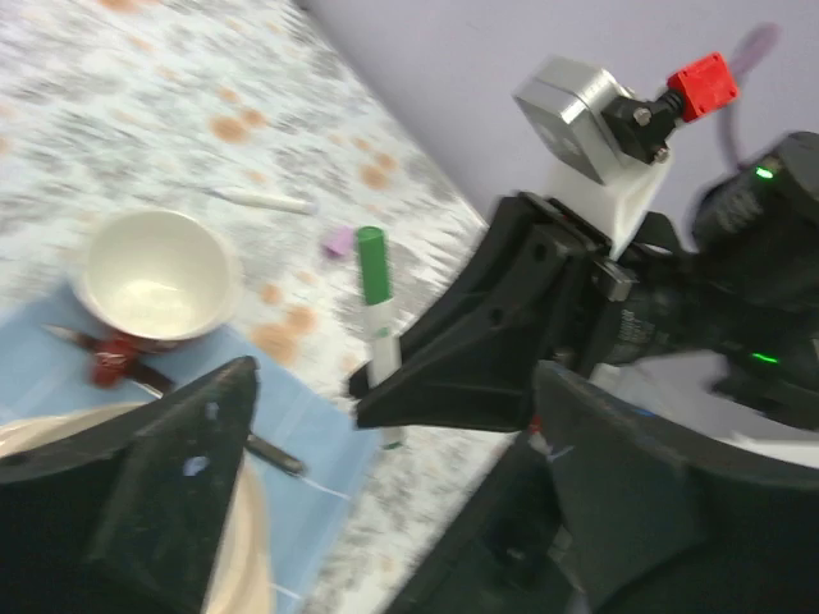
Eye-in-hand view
If arms enter from the left and right edges of the photo and the nearer arm always does the grasp, should the left arm take the white pen located at (x=261, y=200)?
Answer:
Yes
If this image were rotated 180 degrees, which side of the small purple cap located at (x=338, y=241) would the gripper be on, right or left?
Answer:
Left
